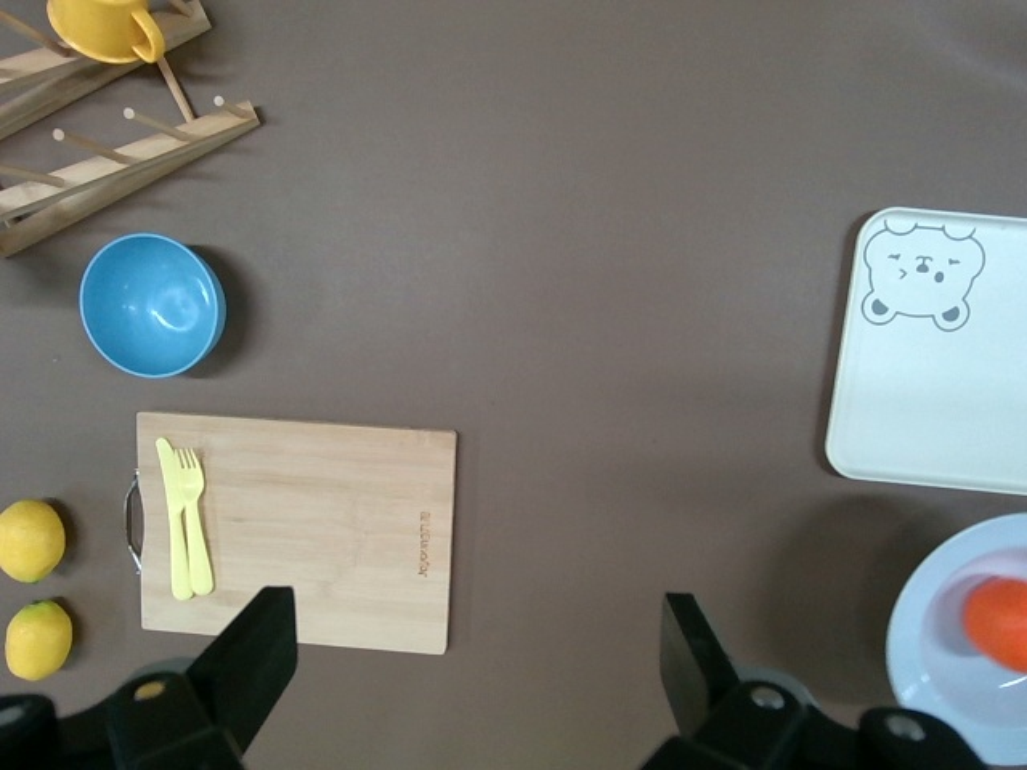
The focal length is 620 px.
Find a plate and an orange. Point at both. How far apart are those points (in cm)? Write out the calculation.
Plate: at (947, 636), depth ≈ 63.5 cm
Orange: at (1002, 620), depth ≈ 58.4 cm
Offset in the image plane ≈ 3.9 cm
Depth offset = 63.5 - 58.4 = 5.1 cm
Straight-line distance = sqrt(offset in the image plane^2 + depth offset^2) = sqrt(3.9^2 + 5.1^2) = 6.4 cm
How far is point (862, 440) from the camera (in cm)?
61.9
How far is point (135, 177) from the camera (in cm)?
59.7
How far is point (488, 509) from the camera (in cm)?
64.5
